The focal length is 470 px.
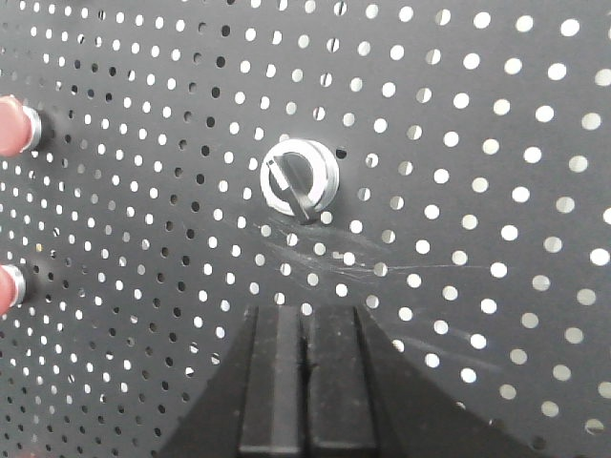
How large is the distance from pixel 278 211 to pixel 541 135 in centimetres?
13.1

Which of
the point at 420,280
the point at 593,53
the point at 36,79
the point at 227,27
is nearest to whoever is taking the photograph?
the point at 593,53

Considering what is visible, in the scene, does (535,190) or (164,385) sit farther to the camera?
(164,385)

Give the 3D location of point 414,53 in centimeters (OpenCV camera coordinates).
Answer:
(5.1, -7.4, 21.9)

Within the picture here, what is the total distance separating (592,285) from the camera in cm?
19.4

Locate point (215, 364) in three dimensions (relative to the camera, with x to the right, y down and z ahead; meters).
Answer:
(-0.051, 0.088, 0.277)

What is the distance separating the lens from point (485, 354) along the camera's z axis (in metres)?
0.213

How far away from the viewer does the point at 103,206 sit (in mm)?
313

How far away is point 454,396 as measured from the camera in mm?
220

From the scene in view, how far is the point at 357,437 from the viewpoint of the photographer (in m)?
0.072

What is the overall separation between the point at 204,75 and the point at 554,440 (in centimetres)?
24.9

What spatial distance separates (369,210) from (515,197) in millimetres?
65

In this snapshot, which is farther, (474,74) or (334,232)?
(334,232)

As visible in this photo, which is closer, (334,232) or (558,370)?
(558,370)

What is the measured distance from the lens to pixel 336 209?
0.242 metres

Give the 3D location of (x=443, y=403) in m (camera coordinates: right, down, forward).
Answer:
(0.021, 0.029, 0.073)

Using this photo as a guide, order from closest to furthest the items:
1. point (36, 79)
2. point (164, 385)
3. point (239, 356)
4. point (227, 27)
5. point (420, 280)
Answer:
point (239, 356)
point (420, 280)
point (227, 27)
point (164, 385)
point (36, 79)

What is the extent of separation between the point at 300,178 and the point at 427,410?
0.169m

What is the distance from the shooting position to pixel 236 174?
267mm

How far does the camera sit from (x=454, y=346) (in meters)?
0.219

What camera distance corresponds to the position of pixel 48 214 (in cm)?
33.9

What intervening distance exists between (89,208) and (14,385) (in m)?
0.169

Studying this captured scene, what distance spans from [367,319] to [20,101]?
1.116 ft
